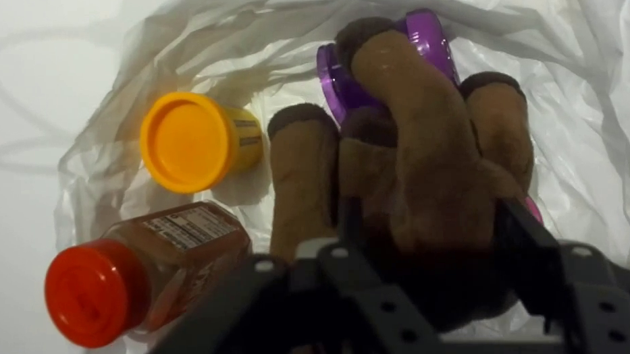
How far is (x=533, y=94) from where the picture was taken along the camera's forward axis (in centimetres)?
22.9

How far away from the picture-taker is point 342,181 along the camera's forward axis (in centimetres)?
19.4

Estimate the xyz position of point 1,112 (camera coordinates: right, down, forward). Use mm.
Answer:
(-224, -47, 364)

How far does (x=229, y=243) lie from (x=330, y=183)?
3.93 inches

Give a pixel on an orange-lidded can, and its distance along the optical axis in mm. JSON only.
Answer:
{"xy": [186, 143], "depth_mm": 253}

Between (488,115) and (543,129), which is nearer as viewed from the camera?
(488,115)

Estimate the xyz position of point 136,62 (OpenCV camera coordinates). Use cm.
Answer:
(-8.1, -5.3, 22.9)

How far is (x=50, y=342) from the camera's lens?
1.227ft

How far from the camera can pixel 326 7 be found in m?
0.224

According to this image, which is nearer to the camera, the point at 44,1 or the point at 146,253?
the point at 146,253

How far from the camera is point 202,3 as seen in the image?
220mm

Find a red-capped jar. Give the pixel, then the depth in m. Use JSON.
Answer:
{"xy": [181, 268], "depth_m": 0.235}

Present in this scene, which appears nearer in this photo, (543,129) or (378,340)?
(378,340)

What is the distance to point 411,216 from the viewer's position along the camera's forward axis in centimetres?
16.2

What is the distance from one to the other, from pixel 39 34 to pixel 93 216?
0.171 meters

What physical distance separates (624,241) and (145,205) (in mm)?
233

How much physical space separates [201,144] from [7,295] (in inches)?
9.47

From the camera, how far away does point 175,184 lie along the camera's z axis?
0.250 meters

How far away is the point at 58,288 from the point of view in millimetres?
214

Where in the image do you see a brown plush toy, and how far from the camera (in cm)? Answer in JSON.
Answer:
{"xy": [439, 137], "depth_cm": 16.7}
